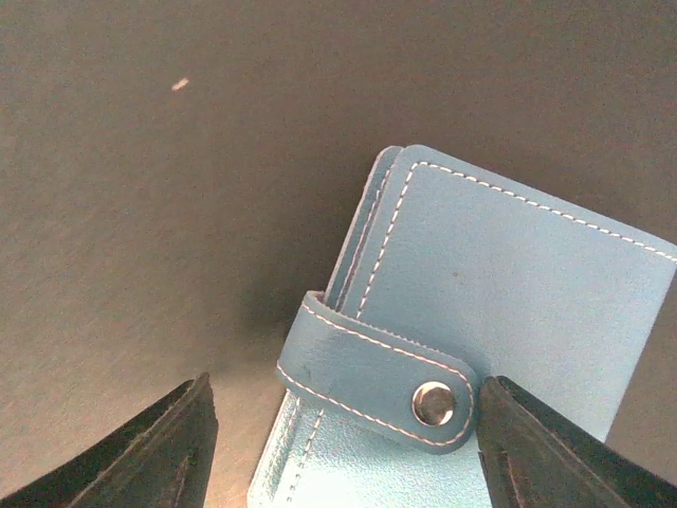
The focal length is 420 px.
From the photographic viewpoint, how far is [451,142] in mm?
109

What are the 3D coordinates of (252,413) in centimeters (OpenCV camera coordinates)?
(-2.2, 4.3, 11.2)

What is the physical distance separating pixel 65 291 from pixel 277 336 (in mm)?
57

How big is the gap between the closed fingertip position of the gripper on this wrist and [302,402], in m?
0.010

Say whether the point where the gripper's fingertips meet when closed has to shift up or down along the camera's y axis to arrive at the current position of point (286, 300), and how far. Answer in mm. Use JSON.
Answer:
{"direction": "up", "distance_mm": 21}

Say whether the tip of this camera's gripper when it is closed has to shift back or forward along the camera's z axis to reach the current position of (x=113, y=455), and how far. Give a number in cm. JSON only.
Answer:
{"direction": "back", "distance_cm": 3.6}

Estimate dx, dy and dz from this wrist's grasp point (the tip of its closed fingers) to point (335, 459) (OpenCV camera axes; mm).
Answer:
(-2, 15, 1)

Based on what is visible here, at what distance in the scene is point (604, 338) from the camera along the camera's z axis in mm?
98

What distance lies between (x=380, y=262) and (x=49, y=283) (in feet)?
0.283

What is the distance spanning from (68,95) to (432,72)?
0.094m

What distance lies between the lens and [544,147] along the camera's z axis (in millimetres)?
111

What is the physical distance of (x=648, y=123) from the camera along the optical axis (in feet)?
0.365

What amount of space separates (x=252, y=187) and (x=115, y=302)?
0.047m

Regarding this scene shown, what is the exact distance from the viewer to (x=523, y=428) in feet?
0.234

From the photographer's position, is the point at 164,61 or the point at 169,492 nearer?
the point at 169,492

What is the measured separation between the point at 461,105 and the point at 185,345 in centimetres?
9.7

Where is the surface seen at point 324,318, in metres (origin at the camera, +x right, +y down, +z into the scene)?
(-0.002, 0.013, 0.089)

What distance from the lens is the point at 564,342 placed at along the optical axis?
0.318 ft

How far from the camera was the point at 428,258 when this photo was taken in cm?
9.4

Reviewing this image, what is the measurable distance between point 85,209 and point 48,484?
7.3 centimetres

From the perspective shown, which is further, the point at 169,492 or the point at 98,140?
the point at 98,140

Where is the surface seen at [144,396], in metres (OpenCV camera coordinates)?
(-0.051, 0.038, 0.110)

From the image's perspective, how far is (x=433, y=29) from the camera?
0.107m

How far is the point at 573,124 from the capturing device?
111 millimetres
